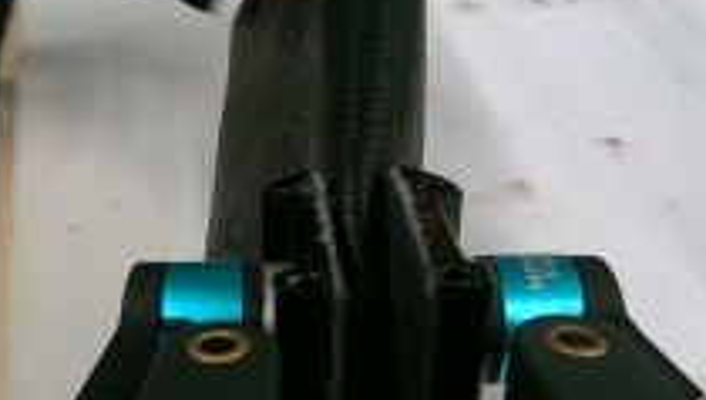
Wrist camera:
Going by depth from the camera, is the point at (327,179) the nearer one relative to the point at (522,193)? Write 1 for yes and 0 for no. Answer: 1
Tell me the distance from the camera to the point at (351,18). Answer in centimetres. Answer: 14.8
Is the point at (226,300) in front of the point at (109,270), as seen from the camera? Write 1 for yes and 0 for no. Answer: 1
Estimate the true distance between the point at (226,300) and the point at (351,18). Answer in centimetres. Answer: 7.6
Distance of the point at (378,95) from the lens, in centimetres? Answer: 13.6
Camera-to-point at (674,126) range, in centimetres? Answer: 33.4
